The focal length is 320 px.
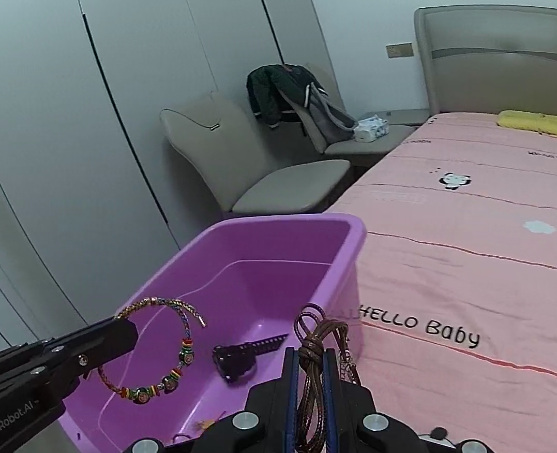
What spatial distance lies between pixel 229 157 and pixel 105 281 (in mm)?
686

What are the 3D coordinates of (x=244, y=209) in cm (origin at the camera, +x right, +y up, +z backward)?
(-12.4, 6.3, -117.4)

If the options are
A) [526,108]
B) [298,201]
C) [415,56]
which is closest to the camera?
[298,201]

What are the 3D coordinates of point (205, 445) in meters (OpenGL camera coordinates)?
(-0.019, -0.050, -0.060)

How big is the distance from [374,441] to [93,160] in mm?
1240

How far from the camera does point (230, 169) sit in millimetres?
1255

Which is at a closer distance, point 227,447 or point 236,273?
point 227,447

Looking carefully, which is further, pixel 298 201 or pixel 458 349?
pixel 298 201

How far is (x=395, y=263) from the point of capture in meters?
0.552

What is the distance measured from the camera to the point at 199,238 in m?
0.457

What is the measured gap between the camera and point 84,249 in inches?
40.29

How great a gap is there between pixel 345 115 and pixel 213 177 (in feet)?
2.293

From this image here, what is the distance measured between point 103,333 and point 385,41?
2146 millimetres

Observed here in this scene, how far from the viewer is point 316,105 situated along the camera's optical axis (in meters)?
1.426

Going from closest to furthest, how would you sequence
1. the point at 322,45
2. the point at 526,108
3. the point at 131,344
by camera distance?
the point at 131,344
the point at 526,108
the point at 322,45

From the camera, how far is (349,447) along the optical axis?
6.1 cm

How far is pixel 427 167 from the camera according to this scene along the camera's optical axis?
92.1cm

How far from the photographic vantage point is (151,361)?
366mm

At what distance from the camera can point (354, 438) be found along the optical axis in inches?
2.51

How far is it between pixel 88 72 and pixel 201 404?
3.902ft

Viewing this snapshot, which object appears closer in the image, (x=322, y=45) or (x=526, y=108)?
(x=526, y=108)

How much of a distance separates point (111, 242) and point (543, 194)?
141.5cm

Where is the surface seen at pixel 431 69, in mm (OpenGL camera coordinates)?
(786, 903, -1446)
